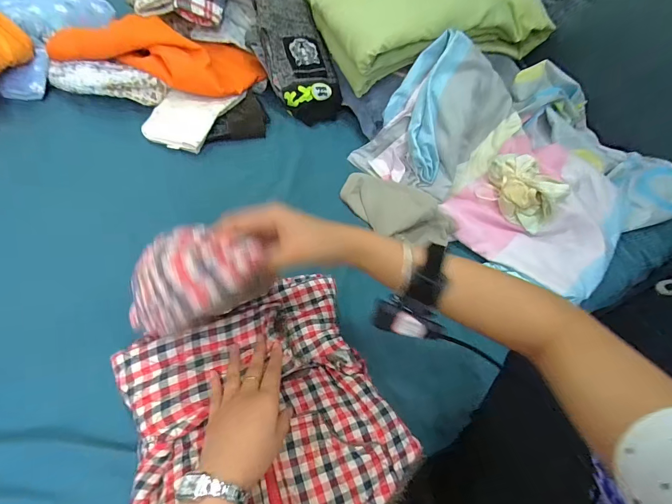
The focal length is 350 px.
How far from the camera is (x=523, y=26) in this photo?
0.714 m

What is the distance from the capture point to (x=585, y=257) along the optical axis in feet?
1.872

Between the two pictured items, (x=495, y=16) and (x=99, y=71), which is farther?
(x=99, y=71)

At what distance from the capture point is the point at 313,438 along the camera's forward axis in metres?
0.391

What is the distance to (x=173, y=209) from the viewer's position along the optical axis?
644 mm

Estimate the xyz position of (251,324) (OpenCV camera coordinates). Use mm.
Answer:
(-105, 91, 433)

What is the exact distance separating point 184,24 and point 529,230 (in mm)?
902

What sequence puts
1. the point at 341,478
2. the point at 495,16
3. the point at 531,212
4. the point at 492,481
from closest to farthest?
the point at 341,478
the point at 492,481
the point at 531,212
the point at 495,16

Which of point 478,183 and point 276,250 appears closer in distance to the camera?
point 276,250

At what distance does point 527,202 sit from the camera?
0.559m

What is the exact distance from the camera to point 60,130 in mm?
728

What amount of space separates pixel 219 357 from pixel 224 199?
35.5 centimetres

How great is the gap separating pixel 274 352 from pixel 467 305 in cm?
22.6

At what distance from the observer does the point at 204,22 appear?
75.4 cm

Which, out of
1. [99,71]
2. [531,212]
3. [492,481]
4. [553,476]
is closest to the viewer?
[553,476]

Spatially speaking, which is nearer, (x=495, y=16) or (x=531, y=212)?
(x=531, y=212)

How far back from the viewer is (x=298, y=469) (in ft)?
1.228

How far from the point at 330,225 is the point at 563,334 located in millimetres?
214

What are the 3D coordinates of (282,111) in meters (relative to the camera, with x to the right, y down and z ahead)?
(-0.121, -0.318, 0.783)

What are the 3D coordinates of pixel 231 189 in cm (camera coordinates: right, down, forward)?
(-20.7, -12.5, 68.9)

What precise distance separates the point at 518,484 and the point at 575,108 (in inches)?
27.77

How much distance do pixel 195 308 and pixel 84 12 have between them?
0.956m

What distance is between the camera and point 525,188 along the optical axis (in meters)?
0.560
